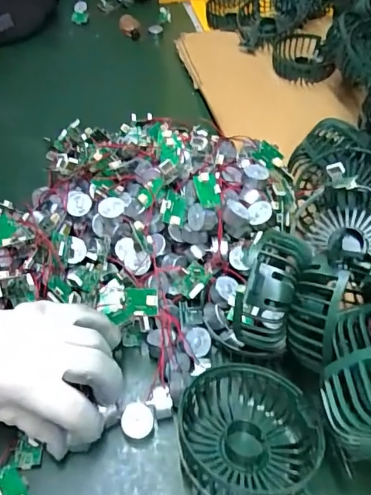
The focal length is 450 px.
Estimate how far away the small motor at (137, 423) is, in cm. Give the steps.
Endpoints: (138, 401), (137, 440)
Actual size ≈ 2.8 cm
Size in pixels = √((138 - 137)² + (440 - 401)²) = 39 px
Depth = focal length × actual size / size in pixels = 450 × 2.8 / 39 = 32.3 cm
